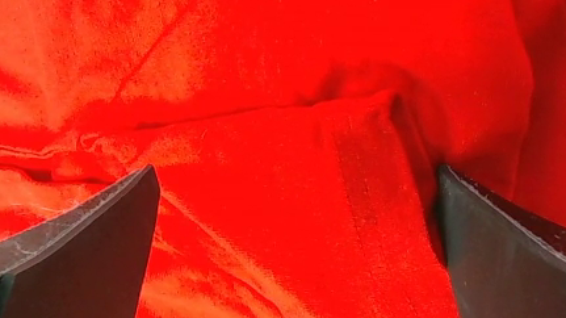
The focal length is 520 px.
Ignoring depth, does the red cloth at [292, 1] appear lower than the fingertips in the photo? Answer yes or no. No.
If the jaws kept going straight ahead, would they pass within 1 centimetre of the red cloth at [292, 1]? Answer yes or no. no
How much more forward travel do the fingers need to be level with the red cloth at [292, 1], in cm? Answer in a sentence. Along the tool axis, the red cloth at [292, 1] sits beyond the tool tip by 4.8 centimetres.
